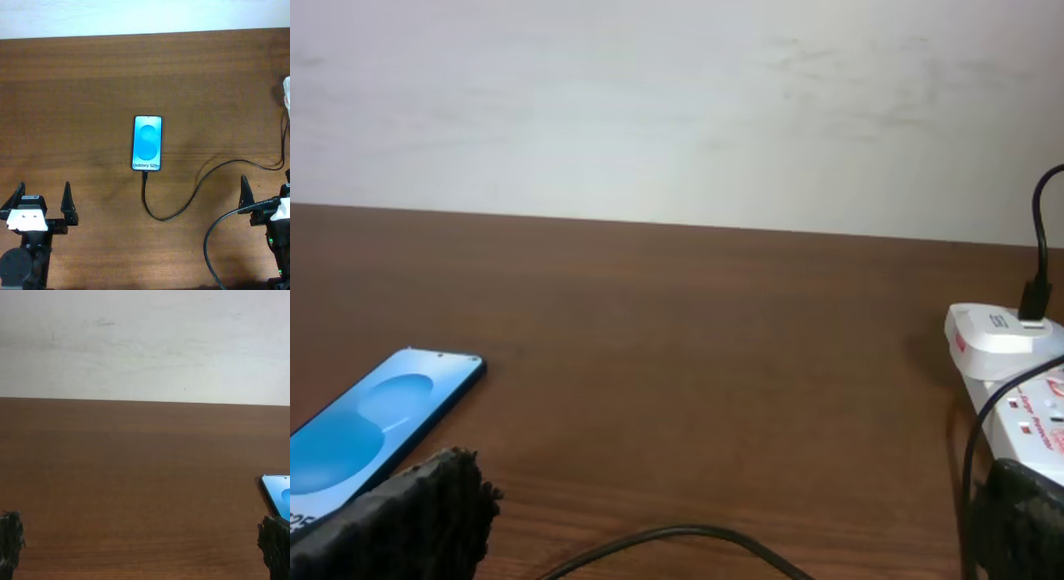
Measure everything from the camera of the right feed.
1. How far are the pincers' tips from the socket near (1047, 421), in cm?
29.5 centimeters
